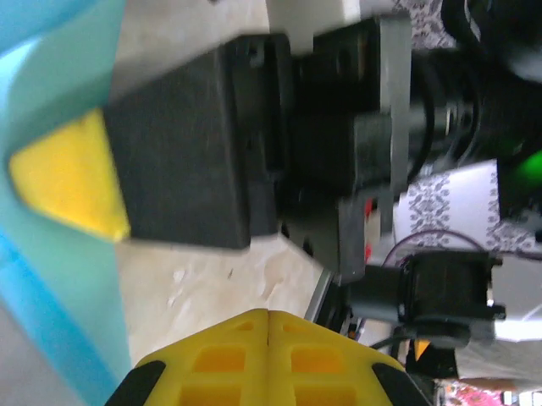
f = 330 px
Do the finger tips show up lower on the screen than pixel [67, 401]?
No.
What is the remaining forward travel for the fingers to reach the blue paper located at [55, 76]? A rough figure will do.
2 inches more.
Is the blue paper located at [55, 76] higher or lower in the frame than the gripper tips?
In the frame, the blue paper located at [55, 76] appears higher than the gripper tips.
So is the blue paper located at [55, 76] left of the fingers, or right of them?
I'd say left.
